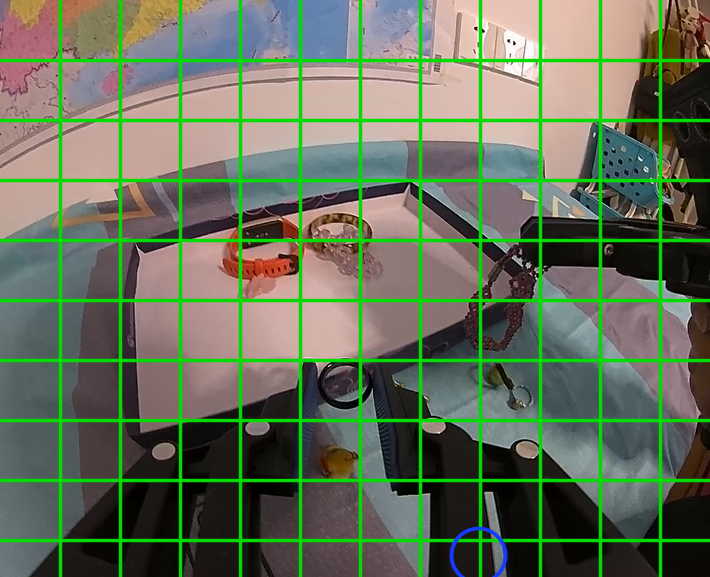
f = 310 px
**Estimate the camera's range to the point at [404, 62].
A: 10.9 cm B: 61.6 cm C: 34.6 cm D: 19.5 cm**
C

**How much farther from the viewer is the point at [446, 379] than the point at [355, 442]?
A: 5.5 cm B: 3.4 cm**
B

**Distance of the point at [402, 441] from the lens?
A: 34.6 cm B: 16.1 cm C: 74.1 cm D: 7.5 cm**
D

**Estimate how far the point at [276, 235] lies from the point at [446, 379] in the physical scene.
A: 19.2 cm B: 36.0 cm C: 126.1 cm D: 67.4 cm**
A

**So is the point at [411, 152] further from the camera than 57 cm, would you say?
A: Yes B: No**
B

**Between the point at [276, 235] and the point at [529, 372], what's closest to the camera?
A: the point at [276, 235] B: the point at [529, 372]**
B

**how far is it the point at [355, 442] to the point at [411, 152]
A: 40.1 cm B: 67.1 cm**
A

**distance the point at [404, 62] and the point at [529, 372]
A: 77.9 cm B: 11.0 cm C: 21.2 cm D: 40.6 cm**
D

